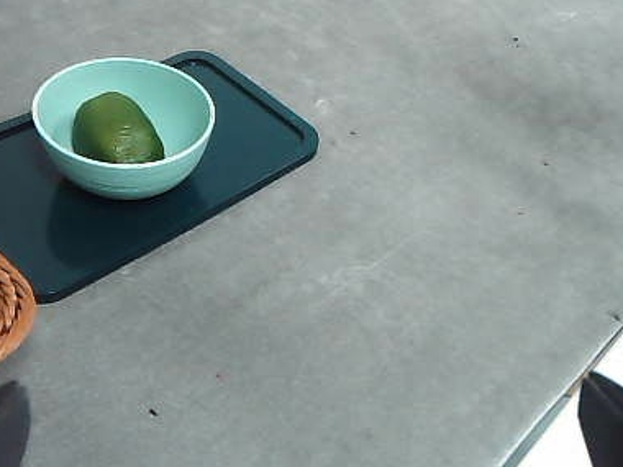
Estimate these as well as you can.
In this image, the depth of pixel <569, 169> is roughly 64 centimeters.
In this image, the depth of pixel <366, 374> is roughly 46 centimeters.
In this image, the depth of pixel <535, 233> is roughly 58 centimeters.
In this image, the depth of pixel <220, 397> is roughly 44 centimeters.
